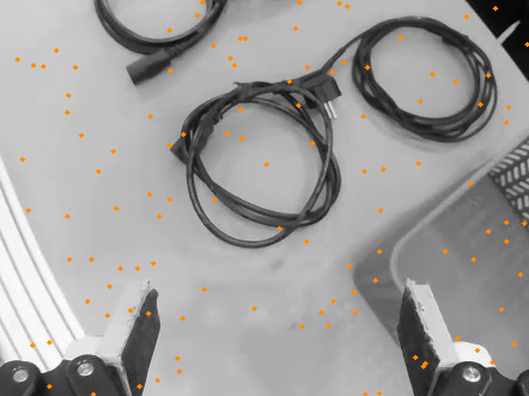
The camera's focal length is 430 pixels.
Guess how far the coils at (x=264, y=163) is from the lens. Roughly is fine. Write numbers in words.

Forty-three centimetres

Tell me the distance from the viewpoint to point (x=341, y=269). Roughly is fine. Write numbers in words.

Forty-one centimetres

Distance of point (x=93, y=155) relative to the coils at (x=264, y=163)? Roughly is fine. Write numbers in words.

Seventeen centimetres

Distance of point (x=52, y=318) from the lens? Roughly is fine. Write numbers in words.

Fifty-one centimetres

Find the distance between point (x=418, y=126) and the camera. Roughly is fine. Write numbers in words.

Forty-five centimetres

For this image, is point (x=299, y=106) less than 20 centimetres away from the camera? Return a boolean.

False

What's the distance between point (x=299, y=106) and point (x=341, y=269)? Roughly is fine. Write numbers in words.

Seventeen centimetres

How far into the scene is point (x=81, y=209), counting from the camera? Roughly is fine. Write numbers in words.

Forty centimetres

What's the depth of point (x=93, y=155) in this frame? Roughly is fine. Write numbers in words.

Forty-one centimetres

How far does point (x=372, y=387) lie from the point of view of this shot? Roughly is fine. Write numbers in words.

Thirty-nine centimetres

